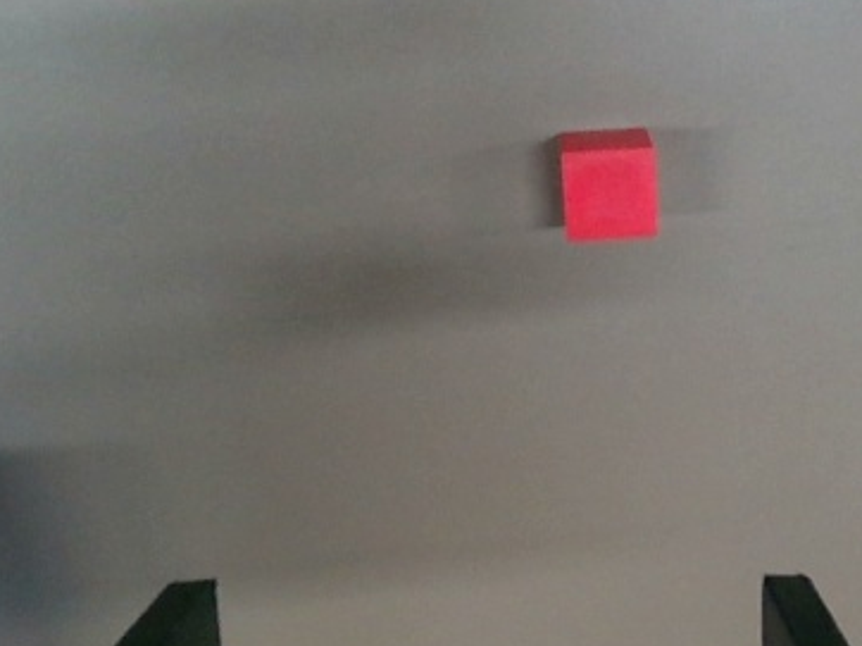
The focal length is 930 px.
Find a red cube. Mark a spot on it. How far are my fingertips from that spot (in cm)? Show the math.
Where the fingertips would meet: at (492, 595), depth ~ 16.4 cm
Red cube: at (608, 170), depth ~ 34.8 cm
Forward = object depth - fingertip depth = 34.8 - 16.4 = 18.4 cm
Right of the fingertips ~ 3.2 cm
Down from the fingertips ~ -9.3 cm
Total distance = sqrt(forward**2 + right**2 + down**2) = sqrt(18.4**2 + 3.2**2 + (-9.3)**2) = 20.9 cm
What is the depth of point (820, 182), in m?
0.381
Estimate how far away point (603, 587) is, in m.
0.450
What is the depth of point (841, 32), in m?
0.360
